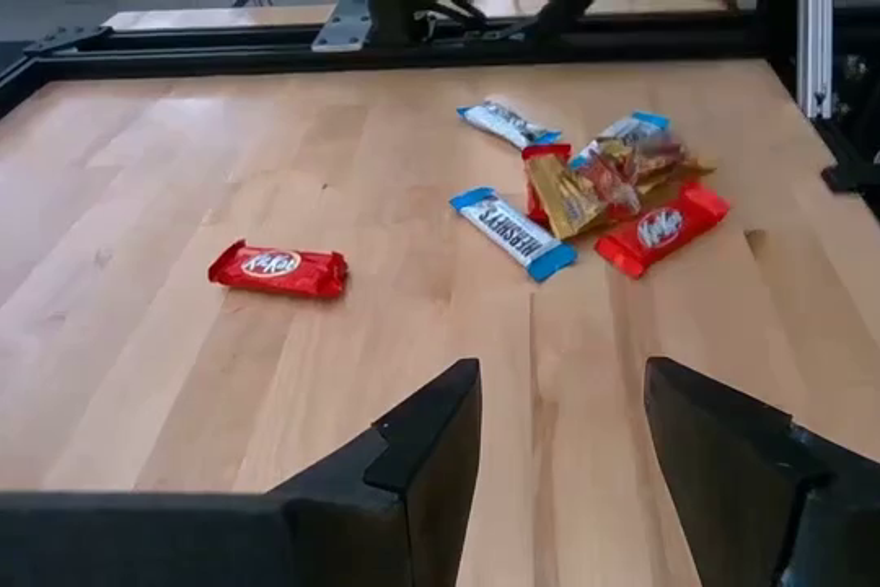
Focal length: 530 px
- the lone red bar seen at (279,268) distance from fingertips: 263 millimeters
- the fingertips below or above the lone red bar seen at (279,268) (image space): below
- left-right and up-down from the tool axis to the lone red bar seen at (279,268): left 153 millimeters / down 37 millimeters
